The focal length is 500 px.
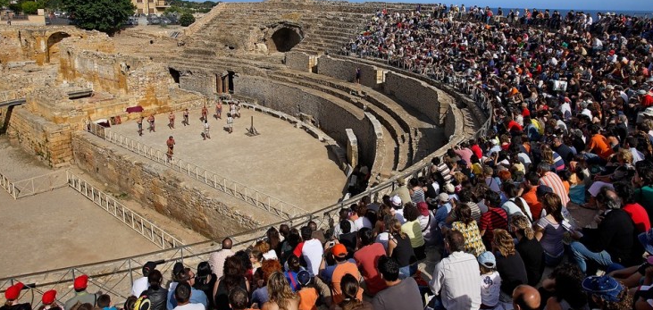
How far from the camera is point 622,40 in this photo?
53.8ft

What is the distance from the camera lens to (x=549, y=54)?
1678cm

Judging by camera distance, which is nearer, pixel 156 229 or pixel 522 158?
pixel 522 158

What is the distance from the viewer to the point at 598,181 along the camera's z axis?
23.2 feet

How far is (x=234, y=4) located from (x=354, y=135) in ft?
90.9

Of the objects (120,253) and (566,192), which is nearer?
(566,192)

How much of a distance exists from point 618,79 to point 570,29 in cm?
648

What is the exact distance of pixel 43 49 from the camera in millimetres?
35126

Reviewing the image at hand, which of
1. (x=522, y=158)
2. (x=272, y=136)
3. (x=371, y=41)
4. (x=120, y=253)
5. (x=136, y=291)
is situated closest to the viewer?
(x=136, y=291)

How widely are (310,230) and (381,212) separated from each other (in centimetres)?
107

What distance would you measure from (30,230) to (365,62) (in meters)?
16.6

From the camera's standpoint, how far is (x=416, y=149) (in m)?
15.2

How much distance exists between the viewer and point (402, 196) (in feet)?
27.3

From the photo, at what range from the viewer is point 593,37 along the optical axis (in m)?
17.5

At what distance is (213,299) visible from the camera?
595 centimetres

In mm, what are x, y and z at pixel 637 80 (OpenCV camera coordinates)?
(7724, -1841, 12441)

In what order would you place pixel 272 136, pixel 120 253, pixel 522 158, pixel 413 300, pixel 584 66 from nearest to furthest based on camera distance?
pixel 413 300 → pixel 522 158 → pixel 120 253 → pixel 584 66 → pixel 272 136

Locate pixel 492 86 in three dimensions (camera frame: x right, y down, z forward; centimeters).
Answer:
(542, -224, 1635)

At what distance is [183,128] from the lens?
22.7 metres

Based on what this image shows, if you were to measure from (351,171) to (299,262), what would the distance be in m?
10.6

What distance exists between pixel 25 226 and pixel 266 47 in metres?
24.7

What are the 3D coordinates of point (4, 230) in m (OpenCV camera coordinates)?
(-9.04, 2.10, 14.02)
